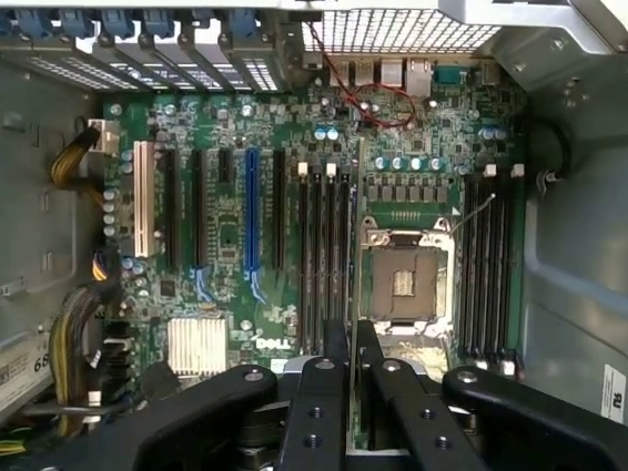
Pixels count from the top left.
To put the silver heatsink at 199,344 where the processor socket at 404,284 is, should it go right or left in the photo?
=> right
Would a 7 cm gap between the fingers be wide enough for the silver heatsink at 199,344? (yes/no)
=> yes
